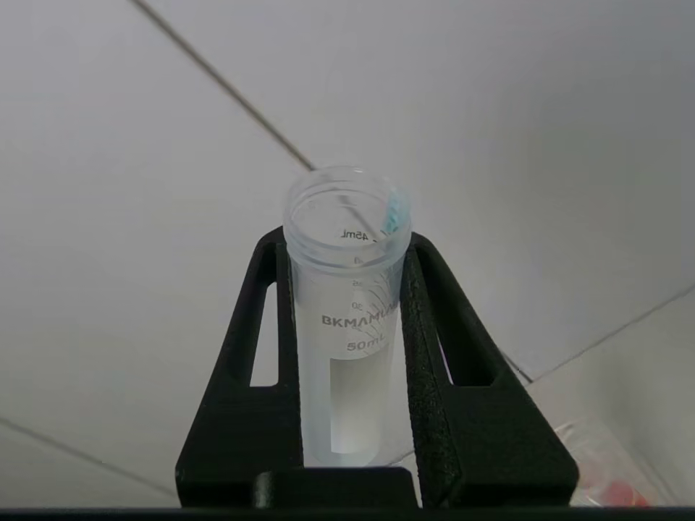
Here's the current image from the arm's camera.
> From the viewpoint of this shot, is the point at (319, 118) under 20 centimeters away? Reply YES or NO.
NO
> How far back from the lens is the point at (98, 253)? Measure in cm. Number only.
34.9
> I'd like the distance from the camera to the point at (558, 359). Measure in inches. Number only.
20.2
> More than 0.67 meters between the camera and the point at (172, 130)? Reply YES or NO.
NO
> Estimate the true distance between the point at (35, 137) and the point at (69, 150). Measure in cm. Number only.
2.2
